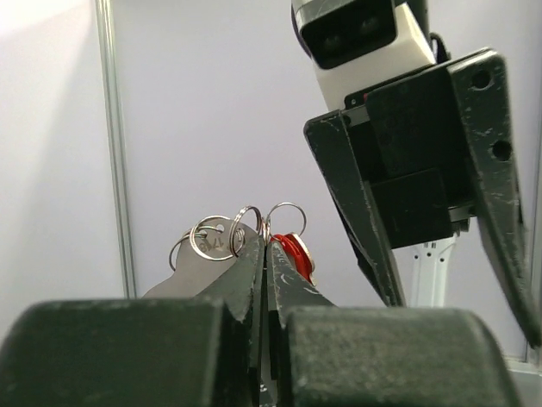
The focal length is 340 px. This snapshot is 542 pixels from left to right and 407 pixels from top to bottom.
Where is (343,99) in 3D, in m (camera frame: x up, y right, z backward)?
(0.059, 0.041, -0.190)

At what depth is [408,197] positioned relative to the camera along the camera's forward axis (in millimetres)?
192

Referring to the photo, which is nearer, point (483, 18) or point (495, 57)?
point (495, 57)

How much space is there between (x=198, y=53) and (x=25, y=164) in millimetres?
474

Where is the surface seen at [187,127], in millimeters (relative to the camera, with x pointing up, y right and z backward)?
(201, -220, -887)

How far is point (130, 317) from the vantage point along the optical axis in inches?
1.28

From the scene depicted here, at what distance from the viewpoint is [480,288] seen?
0.723 metres

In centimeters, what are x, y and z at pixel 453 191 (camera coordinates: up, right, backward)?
(0.7, 10.3, -18.7)

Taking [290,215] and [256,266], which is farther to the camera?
[290,215]

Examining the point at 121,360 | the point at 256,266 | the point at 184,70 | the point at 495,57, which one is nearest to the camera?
the point at 121,360

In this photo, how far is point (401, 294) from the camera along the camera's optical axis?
0.158m

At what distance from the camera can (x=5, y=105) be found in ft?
2.221

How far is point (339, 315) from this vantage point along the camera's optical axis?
33 mm

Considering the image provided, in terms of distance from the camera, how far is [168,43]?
2.856 feet

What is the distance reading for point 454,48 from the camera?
0.681 meters

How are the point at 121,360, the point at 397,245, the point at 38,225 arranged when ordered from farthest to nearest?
1. the point at 38,225
2. the point at 397,245
3. the point at 121,360

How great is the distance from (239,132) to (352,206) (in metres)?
0.708

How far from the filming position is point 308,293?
84mm

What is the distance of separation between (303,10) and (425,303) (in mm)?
445

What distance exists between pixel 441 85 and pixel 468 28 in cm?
66.7

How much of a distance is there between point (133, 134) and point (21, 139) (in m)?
0.275

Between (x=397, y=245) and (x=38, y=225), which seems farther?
(x=38, y=225)

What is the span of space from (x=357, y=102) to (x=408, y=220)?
76mm
